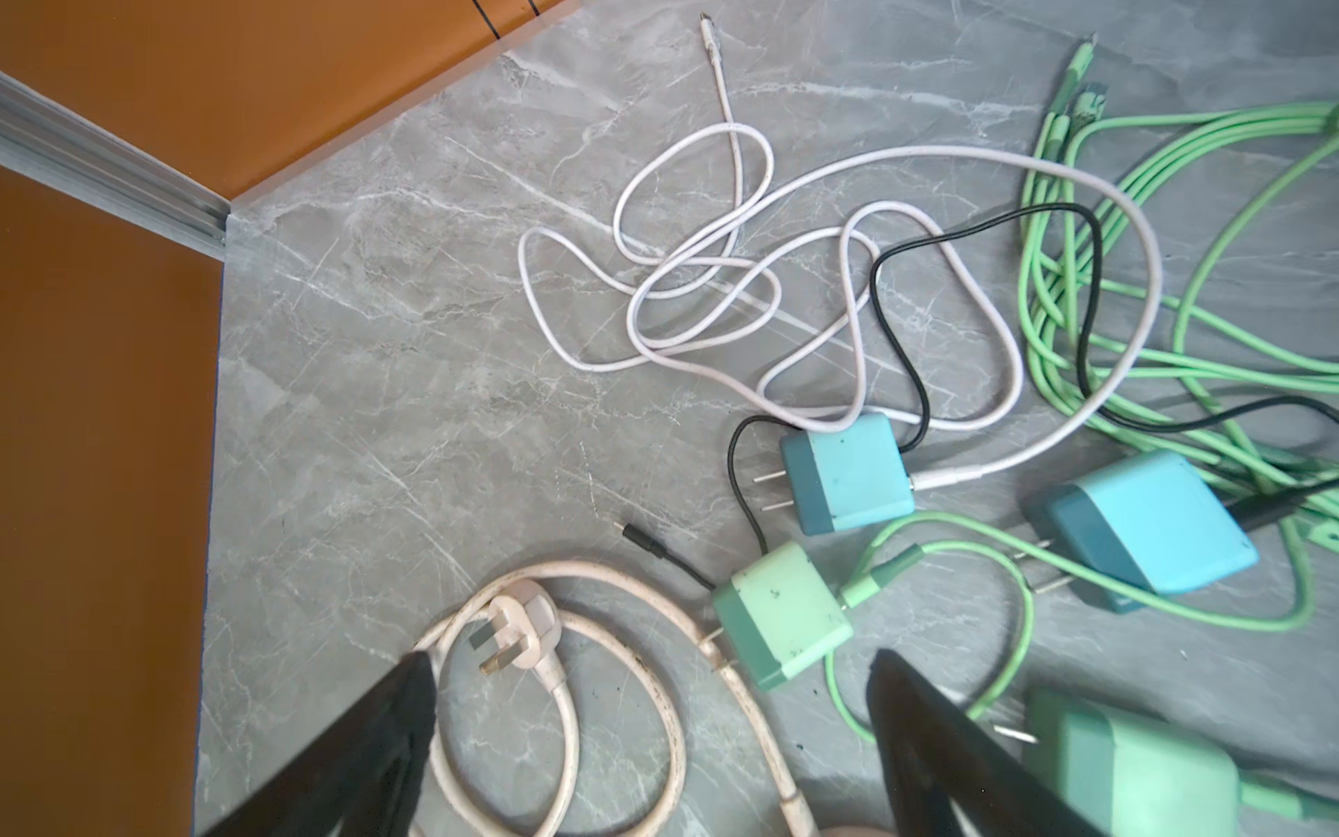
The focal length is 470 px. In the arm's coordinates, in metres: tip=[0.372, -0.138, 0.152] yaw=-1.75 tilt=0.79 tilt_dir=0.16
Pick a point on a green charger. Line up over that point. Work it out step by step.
Green charger: at (782, 615)
Where the gripper would land: (731, 611)
Offset right in the image ≈ 0.021 m
Offset up in the image ≈ -0.001 m
Image right, in the arm's axes = (cos(yaw), sin(yaw)) = (cos(-1.75), sin(-1.75)) = (-0.178, -0.984)
Image up, in the arm's axes = (-sin(yaw), cos(yaw)) = (0.984, -0.178)
Move = offset right × image right + offset up × image up = 0.021 × (-0.178, -0.984) + (-0.001) × (0.984, -0.178) = (-0.005, -0.020) m
Target = tip + move = (0.372, -0.138) + (-0.005, -0.020) = (0.367, -0.158) m
Length of the move = √((-0.005)² + (-0.020)²) = 0.021 m
Lined up before moving (within 0.02 m)? 0.021 ≥ 0.02, so no
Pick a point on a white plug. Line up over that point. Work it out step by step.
White plug: at (517, 630)
Where the gripper would land: (731, 611)
Offset right in the image ≈ -0.105 m
Offset up in the image ≈ -0.012 m
Image right, in the arm's axes = (cos(yaw), sin(yaw)) = (cos(-1.75), sin(-1.75)) = (-0.178, -0.984)
Image up, in the arm's axes = (-sin(yaw), cos(yaw)) = (0.984, -0.178)
Move = offset right × image right + offset up × image up = -0.105 × (-0.178, -0.984) + (-0.012) × (0.984, -0.178) = (0.007, 0.105) m
Target = tip + move = (0.372, -0.138) + (0.007, 0.105) = (0.379, -0.033) m
Length of the move = √(0.007² + 0.105²) = 0.105 m
Lined up before moving (within 0.02 m)? 0.105 ≥ 0.02, so no
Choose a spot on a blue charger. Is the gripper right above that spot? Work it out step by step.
Blue charger: at (847, 476)
Where the gripper would land: (731, 611)
Offset right in the image ≈ 0.050 m
Offset up in the image ≈ 0.050 m
Image right, in the arm's axes = (cos(yaw), sin(yaw)) = (cos(-1.75), sin(-1.75)) = (-0.178, -0.984)
Image up, in the arm's axes = (-sin(yaw), cos(yaw)) = (0.984, -0.178)
Move = offset right × image right + offset up × image up = 0.050 × (-0.178, -0.984) + 0.050 × (0.984, -0.178) = (0.040, -0.058) m
Target = tip + move = (0.372, -0.138) + (0.040, -0.058) = (0.412, -0.196) m
Length of the move = √(0.040² + (-0.058)²) = 0.070 m
Lined up (within 0.02 m)? 0.070 ≥ 0.02, so no
